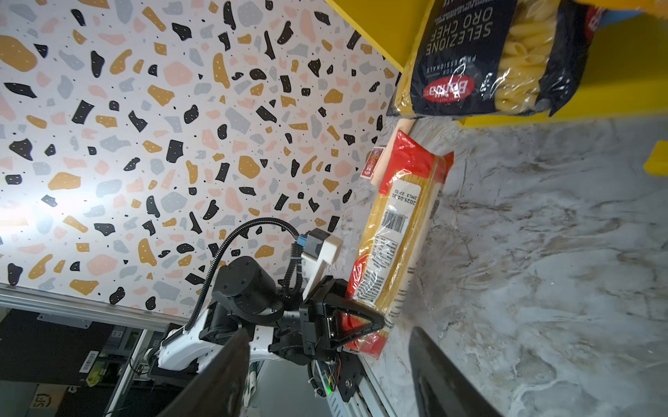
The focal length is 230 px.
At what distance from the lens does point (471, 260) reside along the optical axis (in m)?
0.345

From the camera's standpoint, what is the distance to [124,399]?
0.699 m

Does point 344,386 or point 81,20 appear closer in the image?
point 344,386

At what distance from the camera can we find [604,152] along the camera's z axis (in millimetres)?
265

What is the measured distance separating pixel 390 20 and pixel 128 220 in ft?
2.405

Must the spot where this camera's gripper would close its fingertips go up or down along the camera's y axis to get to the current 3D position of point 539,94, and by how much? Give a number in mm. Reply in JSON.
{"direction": "up", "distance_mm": 142}

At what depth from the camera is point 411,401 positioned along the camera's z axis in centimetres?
34.3

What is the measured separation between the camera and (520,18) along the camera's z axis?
8.21 inches

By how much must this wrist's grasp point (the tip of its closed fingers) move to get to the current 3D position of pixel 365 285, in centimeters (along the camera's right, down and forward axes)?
(4.9, 4.6, 21.1)

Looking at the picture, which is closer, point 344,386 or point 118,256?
point 344,386

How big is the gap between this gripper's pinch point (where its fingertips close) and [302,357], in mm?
416

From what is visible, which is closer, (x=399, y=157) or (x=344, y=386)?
(x=399, y=157)

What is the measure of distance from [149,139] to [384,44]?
595mm

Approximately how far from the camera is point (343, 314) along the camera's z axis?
12.66 inches

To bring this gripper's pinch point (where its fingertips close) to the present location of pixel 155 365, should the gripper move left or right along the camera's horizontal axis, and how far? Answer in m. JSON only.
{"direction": "left", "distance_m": 0.325}

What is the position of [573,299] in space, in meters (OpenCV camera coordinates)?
(0.254, 0.091, 0.243)

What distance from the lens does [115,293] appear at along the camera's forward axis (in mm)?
637

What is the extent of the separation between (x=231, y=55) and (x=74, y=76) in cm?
34.0

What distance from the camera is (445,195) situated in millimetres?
426

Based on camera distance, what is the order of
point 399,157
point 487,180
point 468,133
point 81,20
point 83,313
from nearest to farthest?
point 399,157 → point 487,180 → point 468,133 → point 81,20 → point 83,313

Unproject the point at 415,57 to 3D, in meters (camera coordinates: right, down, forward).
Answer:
(0.115, -0.185, 0.311)

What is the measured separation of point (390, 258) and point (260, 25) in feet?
2.134

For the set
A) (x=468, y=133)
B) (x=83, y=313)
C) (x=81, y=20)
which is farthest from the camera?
(x=83, y=313)

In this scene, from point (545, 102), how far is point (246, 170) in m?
0.641

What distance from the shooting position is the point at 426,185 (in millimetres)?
272

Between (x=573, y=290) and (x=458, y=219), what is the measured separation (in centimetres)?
16.1

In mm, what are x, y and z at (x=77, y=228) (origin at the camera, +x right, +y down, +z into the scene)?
(-624, 51, 581)
